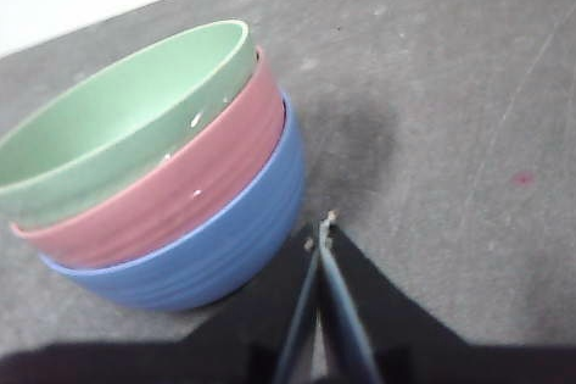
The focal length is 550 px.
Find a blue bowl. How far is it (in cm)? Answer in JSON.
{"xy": [208, 262], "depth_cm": 25.1}
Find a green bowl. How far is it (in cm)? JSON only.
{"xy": [122, 120], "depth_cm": 34.9}
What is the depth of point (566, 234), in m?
0.25
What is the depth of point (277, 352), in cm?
7.6
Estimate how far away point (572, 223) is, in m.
0.25
